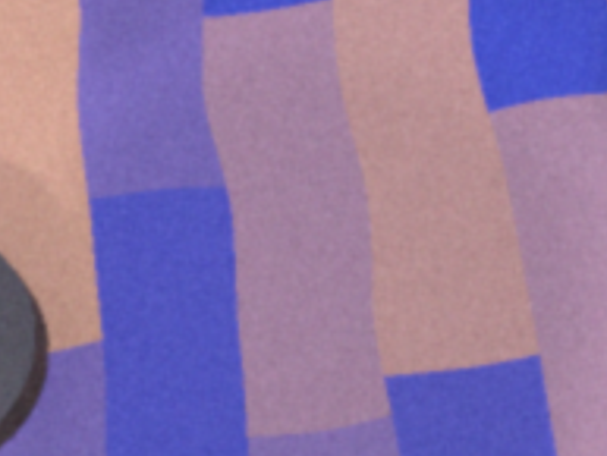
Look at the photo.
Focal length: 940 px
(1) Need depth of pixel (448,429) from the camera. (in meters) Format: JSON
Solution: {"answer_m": 0.192}
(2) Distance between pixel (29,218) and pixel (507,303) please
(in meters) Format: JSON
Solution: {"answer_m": 0.105}
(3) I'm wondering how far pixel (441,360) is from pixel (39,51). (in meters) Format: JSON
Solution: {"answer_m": 0.118}
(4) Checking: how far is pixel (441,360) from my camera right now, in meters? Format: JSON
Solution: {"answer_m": 0.198}
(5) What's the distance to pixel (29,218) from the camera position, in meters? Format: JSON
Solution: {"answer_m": 0.207}
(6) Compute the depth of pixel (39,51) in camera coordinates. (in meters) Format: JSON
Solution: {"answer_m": 0.224}
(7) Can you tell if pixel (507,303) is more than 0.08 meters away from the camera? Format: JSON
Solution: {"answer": true}
